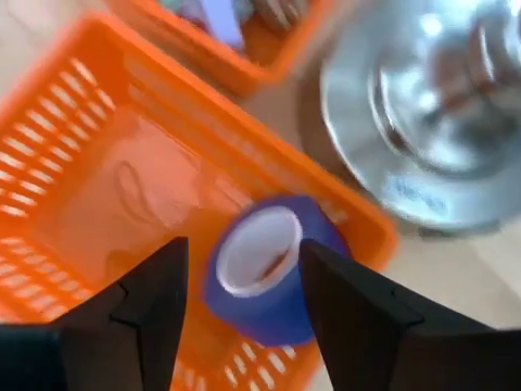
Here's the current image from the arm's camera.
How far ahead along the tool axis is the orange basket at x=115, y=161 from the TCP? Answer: The orange basket at x=115, y=161: 0.086 metres.
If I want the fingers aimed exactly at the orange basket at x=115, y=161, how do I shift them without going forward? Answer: 0.063 metres to the left and 0.007 metres up, then it's aligned.
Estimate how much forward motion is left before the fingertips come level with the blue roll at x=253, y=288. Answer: Roughly 0.013 metres.
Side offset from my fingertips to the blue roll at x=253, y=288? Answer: Maybe 0.004 metres to the right.
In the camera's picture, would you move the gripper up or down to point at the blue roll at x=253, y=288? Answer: Down, in the camera frame.
